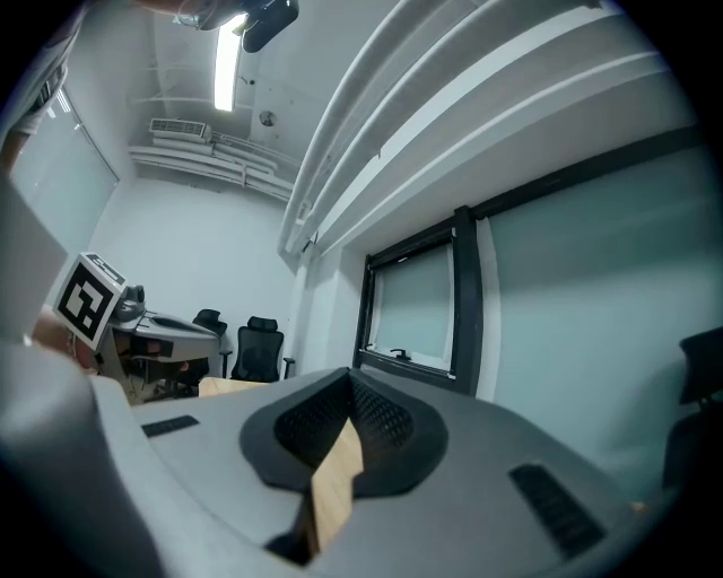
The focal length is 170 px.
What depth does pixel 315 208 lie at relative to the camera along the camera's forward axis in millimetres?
1300

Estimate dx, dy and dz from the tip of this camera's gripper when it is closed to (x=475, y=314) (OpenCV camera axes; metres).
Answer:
(0.535, 0.065, 0.541)

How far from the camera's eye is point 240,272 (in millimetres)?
1996

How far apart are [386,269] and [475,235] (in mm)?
789

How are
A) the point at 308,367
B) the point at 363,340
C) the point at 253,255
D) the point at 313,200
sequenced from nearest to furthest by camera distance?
1. the point at 363,340
2. the point at 308,367
3. the point at 253,255
4. the point at 313,200

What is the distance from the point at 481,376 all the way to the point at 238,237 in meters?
2.82

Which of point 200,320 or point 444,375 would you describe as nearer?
point 444,375

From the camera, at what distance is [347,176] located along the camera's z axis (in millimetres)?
939

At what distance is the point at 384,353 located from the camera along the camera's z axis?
123.3cm

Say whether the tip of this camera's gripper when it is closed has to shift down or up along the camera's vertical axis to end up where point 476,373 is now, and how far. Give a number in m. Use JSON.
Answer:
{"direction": "down", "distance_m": 0.320}

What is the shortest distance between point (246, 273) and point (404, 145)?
221.7 cm

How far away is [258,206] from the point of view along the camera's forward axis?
2228 millimetres

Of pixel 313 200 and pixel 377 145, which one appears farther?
pixel 313 200

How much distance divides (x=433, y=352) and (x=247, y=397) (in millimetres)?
1022

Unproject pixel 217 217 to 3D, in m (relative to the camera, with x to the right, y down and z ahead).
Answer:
(-1.924, -0.991, 1.917)

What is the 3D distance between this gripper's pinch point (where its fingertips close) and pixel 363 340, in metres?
1.35

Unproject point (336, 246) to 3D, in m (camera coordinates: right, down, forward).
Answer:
(-0.183, -0.415, 1.691)

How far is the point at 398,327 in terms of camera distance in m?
1.19

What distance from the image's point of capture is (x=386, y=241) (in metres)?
1.30

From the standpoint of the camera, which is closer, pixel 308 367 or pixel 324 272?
pixel 308 367

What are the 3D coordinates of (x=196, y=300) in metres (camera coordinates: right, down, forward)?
(-1.970, 0.167, 1.665)

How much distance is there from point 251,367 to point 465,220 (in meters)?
2.22

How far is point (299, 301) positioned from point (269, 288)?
59.9 centimetres

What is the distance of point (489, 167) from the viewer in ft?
1.71

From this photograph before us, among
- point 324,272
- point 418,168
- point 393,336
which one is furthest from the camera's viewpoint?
point 324,272

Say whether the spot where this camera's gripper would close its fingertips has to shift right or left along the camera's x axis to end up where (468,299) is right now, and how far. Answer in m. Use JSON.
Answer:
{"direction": "right", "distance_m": 0.525}

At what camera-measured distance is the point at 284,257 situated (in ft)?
7.64
